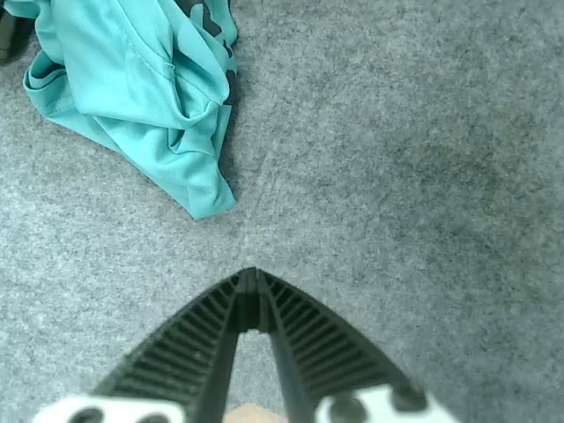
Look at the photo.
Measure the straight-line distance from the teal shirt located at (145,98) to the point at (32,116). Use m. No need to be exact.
Approx. 0.10 metres.

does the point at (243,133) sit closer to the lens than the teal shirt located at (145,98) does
No.

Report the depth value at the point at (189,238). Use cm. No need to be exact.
Approx. 26 centimetres.

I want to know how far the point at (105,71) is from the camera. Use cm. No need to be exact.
Approx. 22 centimetres.

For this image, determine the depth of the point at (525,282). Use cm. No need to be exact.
Approx. 26 centimetres.

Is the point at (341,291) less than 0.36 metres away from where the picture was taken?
Yes.

